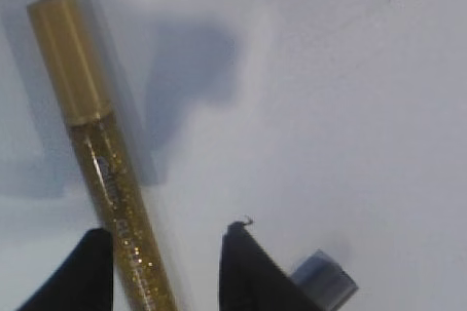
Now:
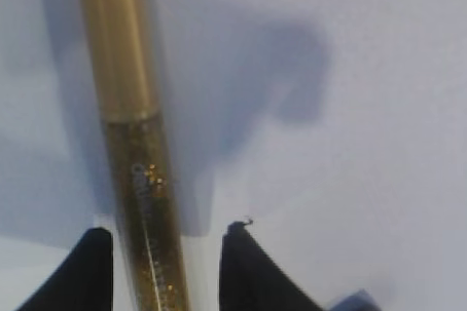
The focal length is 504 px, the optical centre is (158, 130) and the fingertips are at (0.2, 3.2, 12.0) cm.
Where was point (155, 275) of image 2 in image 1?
[130, 251]
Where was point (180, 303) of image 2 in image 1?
[157, 274]
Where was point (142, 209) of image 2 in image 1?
[108, 194]
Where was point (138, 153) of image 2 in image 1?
[98, 148]
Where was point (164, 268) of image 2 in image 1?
[136, 244]
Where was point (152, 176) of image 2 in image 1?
[113, 165]
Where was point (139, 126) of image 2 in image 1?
[96, 126]
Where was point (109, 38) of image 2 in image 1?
[60, 58]
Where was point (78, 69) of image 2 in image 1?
[41, 88]
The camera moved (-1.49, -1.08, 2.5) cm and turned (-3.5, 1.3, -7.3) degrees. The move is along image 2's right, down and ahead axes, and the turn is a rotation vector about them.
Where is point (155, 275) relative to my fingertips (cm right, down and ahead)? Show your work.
Match in image 1: (130, 251)
Lens distortion: small
Corrected for the turn = (130, 251) rotated by (3.5, -1.3, 7.3) degrees = (106, 214)
Disparity in y = 214 − 275 = -61 px
Pixels from centre = 214 − 130 = 84 px
Depth = (focal length × move down − pixels from centre × move ahead) ÷ disparity = (504 × (-1.08) − 84 × 2.5) ÷ (-61) = (-544.32 − 210) ÷ (-61) = -754.32 ÷ (-61) = 12.4 cm
Right of the camera = (x − centre x) × depth ÷ focal length = (155 − 158) × 12.4 ÷ 504 = -0.1 cm
Down from the camera = (y − centre y) × depth ÷ focal length = (275 − 130) × 12.4 ÷ 504 = 3.6 cm
Offset = (right, down, depth) − fingertips = (-0.1, 3.6, 12.4) − (0.2, 3.2, 12.0) = (-0.3, 0.4, 0.4) cm
Between the fingers? yes
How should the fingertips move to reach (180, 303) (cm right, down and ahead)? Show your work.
Match in image 1: (157, 274)
Lens distortion: small
Corrected for the turn = (157, 274) rotated by (3.5, -1.3, 7.3) degrees = (130, 239)
Disparity in y = 239 − 303 = -64 px
Pixels from centre = 239 − 130 = 109 px
Depth = (focal length × move down − pixels from centre × move ahead) ÷ disparity = (504 × (-1.08) − 109 × 2.5) ÷ (-64) = (-544.32 − 272.5) ÷ (-64) = -816.82 ÷ (-64) = 12.8 cm
Right of the camera = (x − centre x) × depth ÷ focal length = (180 − 158) × 12.8 ÷ 504 = 0.6 cm
Down from the camera = (y − centre y) × depth ÷ focal length = (303 − 130) × 12.8 ÷ 504 = 4.4 cm
Offset = (right, down, depth) − fingertips = (0.6, 4.4, 12.8) − (0.2, 3.2, 12.0) = (0.4, 1.2, 0.8) cm
Between the fingers? maybe
